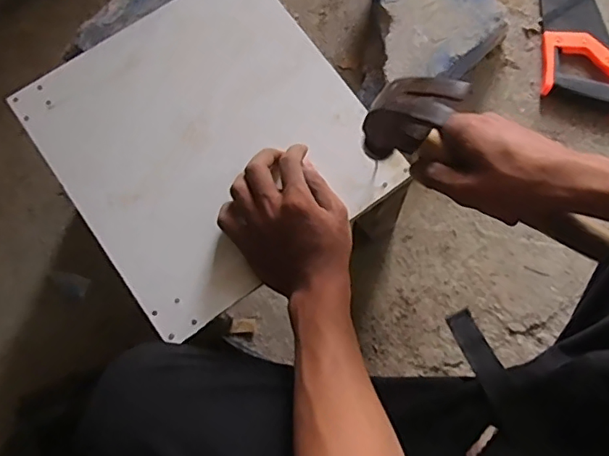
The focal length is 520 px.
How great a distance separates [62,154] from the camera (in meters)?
0.504

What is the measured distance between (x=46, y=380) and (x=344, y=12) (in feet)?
2.077

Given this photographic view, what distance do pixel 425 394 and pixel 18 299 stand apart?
525 millimetres

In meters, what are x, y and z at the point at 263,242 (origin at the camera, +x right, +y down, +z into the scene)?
(-0.033, 0.011, 0.452)

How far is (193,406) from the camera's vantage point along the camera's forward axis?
399 mm

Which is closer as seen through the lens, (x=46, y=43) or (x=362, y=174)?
(x=362, y=174)

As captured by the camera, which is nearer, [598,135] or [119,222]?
[119,222]

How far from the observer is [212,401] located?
0.405 meters

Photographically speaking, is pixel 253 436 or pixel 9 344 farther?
pixel 9 344

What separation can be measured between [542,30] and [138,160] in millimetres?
607

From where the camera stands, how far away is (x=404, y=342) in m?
0.668

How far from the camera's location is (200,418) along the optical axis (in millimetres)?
393

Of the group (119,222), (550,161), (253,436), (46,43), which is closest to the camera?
(550,161)

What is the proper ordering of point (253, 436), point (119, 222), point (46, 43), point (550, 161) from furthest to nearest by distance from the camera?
point (46, 43) → point (119, 222) → point (253, 436) → point (550, 161)

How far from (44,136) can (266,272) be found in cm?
24.8

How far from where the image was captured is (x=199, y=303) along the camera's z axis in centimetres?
47.9

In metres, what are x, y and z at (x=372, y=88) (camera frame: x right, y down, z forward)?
(0.095, -0.193, 0.706)

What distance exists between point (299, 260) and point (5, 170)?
0.511 meters

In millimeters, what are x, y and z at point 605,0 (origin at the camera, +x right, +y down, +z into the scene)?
(461, -349, 746)

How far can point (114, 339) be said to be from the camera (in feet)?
2.215

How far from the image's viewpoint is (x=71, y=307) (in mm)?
690

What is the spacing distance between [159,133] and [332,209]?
185 millimetres

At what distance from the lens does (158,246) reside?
1.605ft
